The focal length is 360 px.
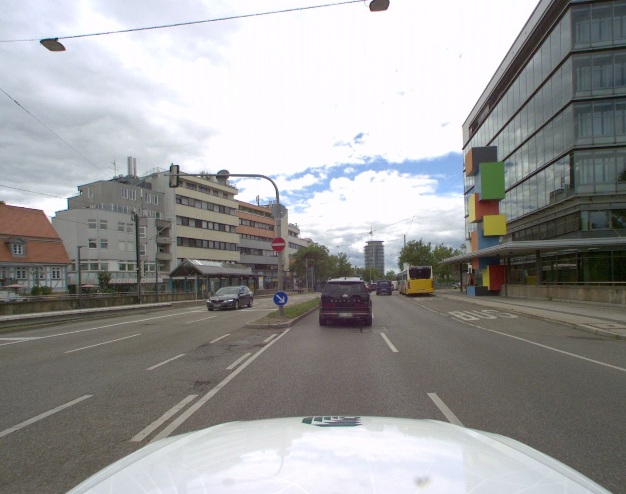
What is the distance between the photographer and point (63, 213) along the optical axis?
55473mm

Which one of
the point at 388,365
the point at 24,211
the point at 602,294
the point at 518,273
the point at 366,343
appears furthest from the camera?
the point at 24,211

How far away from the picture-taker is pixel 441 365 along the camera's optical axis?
6.31 metres

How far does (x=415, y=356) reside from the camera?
7154 mm

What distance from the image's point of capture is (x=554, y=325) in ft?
37.0

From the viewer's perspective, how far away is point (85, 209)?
54.5 metres

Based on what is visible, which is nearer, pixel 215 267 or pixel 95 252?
pixel 215 267

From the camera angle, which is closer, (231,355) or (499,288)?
(231,355)

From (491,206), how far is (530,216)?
17.4ft

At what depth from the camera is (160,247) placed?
219ft

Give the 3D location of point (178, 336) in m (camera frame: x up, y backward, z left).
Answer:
(-2.69, -10.74, 4.03)

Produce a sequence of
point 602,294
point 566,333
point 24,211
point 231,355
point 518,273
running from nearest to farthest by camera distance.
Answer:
point 231,355 < point 566,333 < point 602,294 < point 518,273 < point 24,211

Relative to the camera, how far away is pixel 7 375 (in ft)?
21.3

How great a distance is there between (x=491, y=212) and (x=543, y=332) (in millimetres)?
21421

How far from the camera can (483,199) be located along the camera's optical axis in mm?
29168

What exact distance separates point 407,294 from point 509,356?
31.9 metres

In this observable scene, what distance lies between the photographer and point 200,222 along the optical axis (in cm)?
7134

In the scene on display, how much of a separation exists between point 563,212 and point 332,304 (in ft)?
78.8

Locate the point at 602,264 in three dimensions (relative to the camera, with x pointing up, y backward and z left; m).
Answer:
(-1.49, -28.88, -24.14)

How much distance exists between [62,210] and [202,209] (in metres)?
22.6

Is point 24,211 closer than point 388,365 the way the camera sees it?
No

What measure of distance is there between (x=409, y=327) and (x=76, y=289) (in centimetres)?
5578

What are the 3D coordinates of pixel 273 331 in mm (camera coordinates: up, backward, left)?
(-2694, -11299, 1256)
